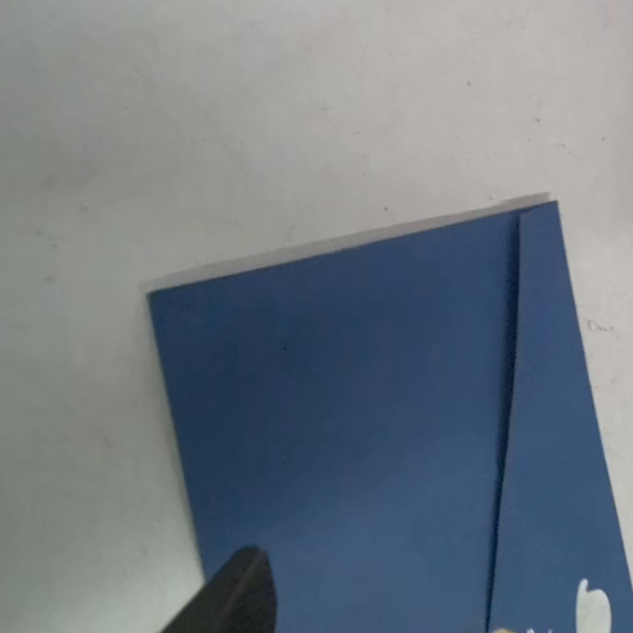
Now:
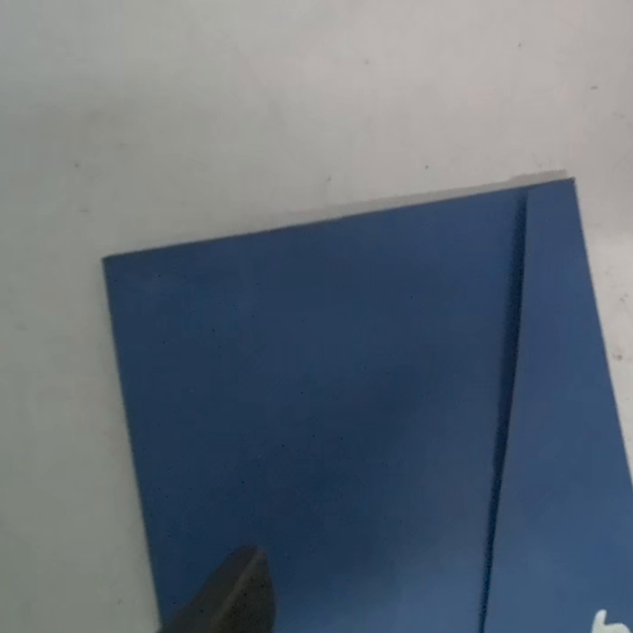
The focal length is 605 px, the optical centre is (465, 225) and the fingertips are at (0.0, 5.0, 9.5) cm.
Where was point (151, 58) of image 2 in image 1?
[109, 117]
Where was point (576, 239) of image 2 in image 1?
[560, 260]
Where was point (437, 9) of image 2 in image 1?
[392, 50]
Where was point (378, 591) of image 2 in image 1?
[396, 582]
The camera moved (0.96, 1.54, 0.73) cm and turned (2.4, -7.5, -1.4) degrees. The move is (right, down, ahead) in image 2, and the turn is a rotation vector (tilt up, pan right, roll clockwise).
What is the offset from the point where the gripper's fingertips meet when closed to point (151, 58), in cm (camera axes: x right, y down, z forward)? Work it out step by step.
In image 1: (109, 117)
Lens distortion: small
Corrected for the turn = (109, 117) rotated by (-2.4, 7.5, 1.4) degrees = (213, 142)
Shift in y = 142 − 58 = 84 px
Pixels from centre = 142 − 225 = -83 px
Depth = (focal length × move down − pixels from centre × move ahead) ÷ shift = (605 × 1.54 − (-83) × 0.73) ÷ 84 = (931.7 − (-60.59)) ÷ 84 = 992.29 ÷ 84 = 11.8 cm
Right of the camera ≈ -6.2 cm
Down from the camera ≈ -3.1 cm
From the fingertips = (right, down, depth) − fingertips = (-6.2, -3.1, 11.8) − (0.0, 5.0, 9.5) = (-6.2, -8.1, 2.3) cm
If I closed now, would that point be between the fingertips? no
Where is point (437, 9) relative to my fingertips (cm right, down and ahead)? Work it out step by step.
In image 1: (392, 50)
Lens distortion: small
Corrected for the turn = (392, 50) rotated by (-2.4, 7.5, 1.4) degrees = (476, 78)
Shift in y = 78 − 9 = 69 px
Pixels from centre = 78 − 225 = -147 px
Depth = (focal length × move down − pixels from centre × move ahead) ÷ shift = (605 × 1.54 − (-147) × 0.73) ÷ 69 = (931.7 − (-107.31)) ÷ 69 = 1039.01 ÷ 69 = 15.1 cm
Right of the camera ≈ -0.7 cm
Down from the camera ≈ -5.1 cm
From the fingertips = (right, down, depth) − fingertips = (-0.7, -5.1, 15.1) − (0.0, 5.0, 9.5) = (-0.7, -10.1, 5.6) cm
If I closed now, would that point be between the fingertips? no
